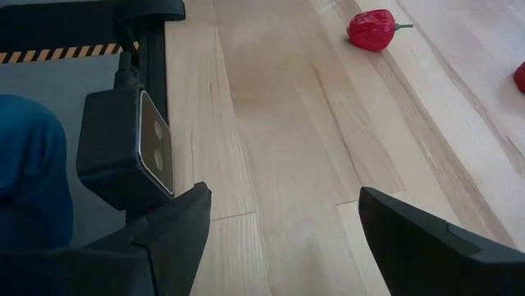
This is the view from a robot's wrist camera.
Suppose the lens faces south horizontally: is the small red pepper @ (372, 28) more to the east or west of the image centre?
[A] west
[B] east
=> [A] west
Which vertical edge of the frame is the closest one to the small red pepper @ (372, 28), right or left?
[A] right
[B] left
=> [A] right
